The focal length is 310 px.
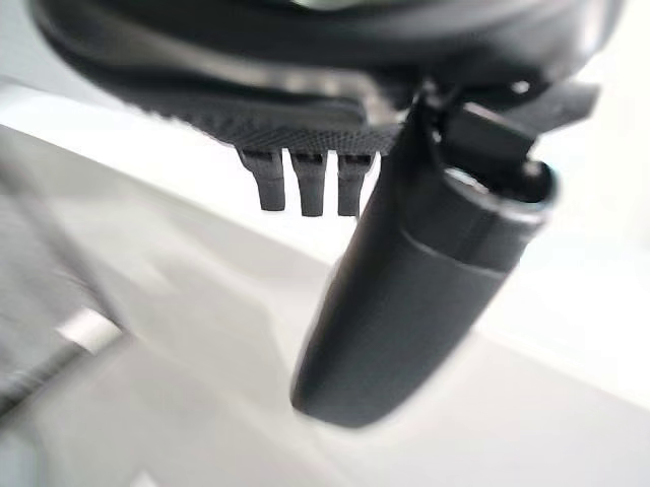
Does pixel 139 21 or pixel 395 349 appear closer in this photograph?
pixel 139 21

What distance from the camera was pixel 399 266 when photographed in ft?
0.225

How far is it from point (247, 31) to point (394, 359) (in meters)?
0.080

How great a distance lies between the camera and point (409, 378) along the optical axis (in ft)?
0.296

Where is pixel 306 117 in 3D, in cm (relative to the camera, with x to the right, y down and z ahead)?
(-0.7, -2.7, 6.1)

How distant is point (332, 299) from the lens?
0.086 m

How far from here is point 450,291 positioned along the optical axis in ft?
0.229

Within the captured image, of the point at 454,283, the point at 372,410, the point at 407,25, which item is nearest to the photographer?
the point at 407,25

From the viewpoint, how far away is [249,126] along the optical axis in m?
0.066

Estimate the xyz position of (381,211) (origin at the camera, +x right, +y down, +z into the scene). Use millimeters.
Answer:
(9, -10, 69)

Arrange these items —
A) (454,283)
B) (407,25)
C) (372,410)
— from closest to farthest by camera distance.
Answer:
(407,25) → (454,283) → (372,410)

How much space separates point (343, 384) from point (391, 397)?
1.6cm

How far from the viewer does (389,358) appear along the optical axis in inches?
3.35

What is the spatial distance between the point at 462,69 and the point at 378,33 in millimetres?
15

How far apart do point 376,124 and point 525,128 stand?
0.089 feet

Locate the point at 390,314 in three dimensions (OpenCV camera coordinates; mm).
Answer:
(13, 15, 76)

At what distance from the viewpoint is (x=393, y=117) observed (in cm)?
6.1

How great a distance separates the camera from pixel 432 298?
0.072 meters

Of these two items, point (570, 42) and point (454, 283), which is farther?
point (454, 283)

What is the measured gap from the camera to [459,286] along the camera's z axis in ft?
0.225

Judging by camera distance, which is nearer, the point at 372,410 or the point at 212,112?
the point at 212,112

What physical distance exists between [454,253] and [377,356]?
0.126ft
